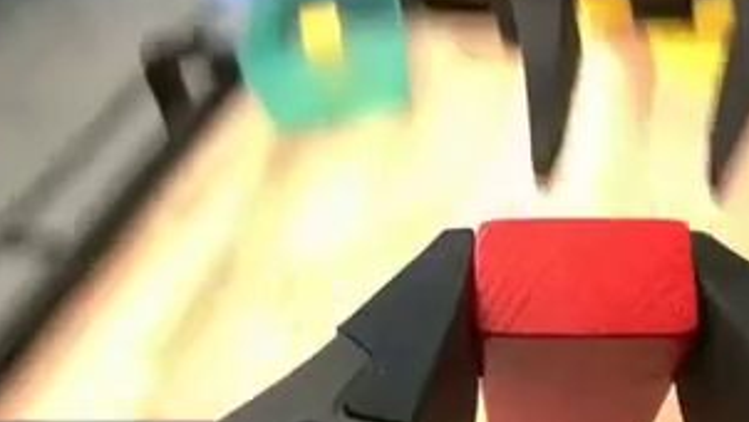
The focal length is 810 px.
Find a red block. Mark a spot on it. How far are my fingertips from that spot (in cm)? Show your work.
Where the fingertips would meet: at (572, 280), depth ≈ 11.0 cm
Red block: at (584, 336), depth ≈ 8.6 cm
Ahead = object depth − fingertip depth = 8.6 − 11.0 = -2.4 cm
Right of the fingertips ≈ -0.1 cm
Down from the fingertips ≈ 0.2 cm
Distance = √(ahead² + right² + down²) = √((-2.4)² + (-0.1)² + 0.2²) = 2.4 cm
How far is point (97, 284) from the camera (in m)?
0.526
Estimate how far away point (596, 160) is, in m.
0.543
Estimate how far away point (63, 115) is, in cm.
270.3
